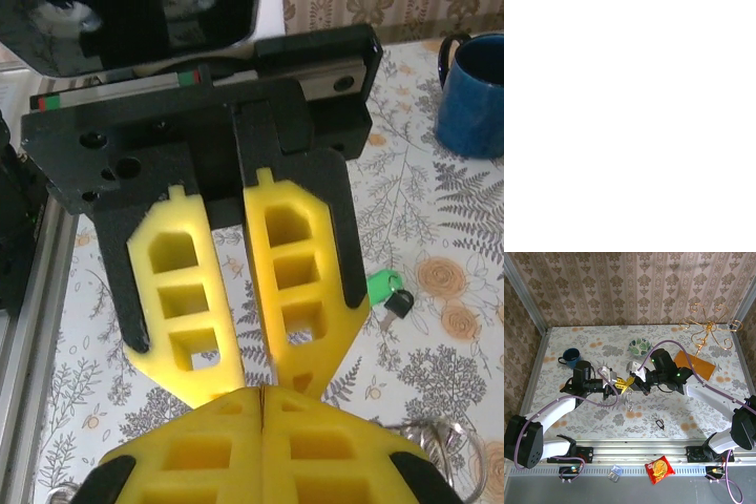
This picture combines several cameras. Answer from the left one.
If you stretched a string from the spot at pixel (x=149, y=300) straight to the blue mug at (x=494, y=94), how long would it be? 366 mm
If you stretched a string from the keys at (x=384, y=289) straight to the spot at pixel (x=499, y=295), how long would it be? 92 mm
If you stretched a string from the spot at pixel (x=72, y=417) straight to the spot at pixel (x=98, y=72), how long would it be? 269 mm
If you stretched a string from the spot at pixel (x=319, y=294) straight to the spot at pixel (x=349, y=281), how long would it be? 9 mm
